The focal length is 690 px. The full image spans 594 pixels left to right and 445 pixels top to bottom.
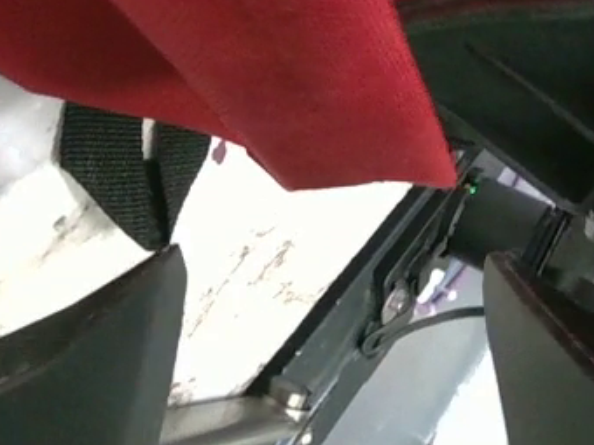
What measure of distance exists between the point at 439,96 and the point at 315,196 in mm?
117

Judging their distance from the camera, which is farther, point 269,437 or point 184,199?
point 269,437

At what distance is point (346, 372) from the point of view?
0.437 metres

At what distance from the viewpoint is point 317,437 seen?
17.25 inches

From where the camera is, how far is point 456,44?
0.557 ft

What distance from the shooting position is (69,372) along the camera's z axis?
95 millimetres

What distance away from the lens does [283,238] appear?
0.287 m

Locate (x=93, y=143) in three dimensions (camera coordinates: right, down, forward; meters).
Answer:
(-0.050, -0.019, 0.172)

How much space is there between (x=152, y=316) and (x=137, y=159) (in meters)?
0.068

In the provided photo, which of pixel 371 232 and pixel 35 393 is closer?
pixel 35 393

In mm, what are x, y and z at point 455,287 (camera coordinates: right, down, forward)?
(131, 53, 559)

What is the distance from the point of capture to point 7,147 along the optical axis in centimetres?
15.5

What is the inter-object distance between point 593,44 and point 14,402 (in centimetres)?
13.8

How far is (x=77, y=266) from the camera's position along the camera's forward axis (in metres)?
0.191

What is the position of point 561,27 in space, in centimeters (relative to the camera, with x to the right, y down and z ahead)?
(6.2, -4.6, 15.2)

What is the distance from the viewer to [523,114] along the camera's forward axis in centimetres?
17.8

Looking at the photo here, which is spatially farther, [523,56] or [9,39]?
[523,56]

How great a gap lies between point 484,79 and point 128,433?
12.0 centimetres

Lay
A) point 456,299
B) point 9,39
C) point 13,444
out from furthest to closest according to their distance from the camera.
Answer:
point 456,299 → point 9,39 → point 13,444

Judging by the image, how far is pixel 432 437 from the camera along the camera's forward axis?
2.833 ft

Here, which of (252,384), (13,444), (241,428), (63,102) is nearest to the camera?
(13,444)
